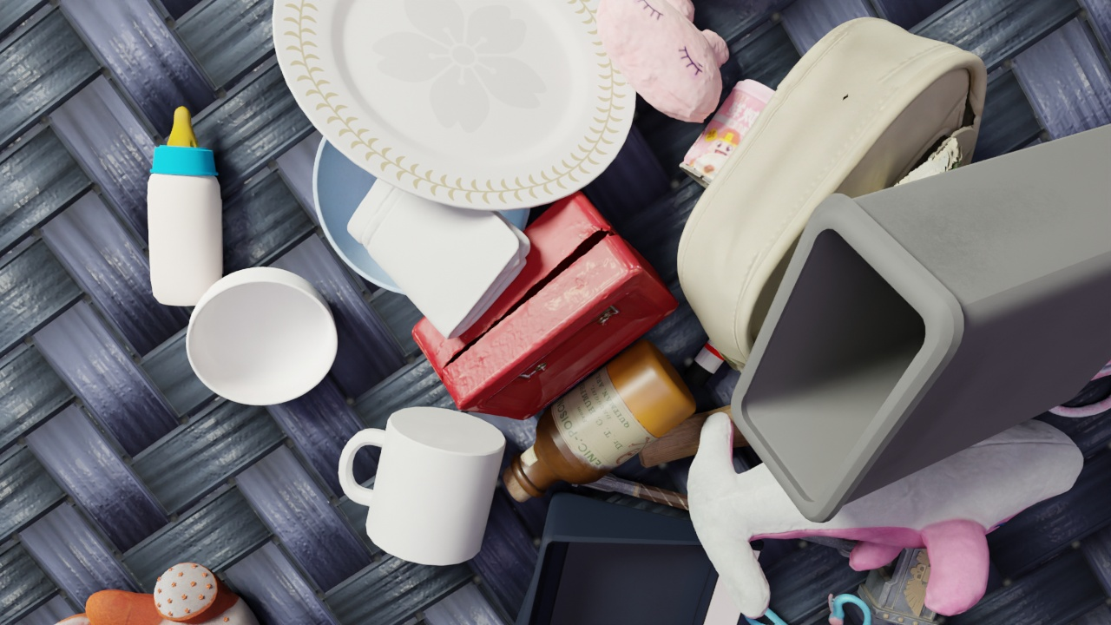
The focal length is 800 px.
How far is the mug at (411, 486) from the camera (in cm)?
61.5
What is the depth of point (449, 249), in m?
0.504
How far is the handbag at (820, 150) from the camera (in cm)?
52.9
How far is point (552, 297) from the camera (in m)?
0.518
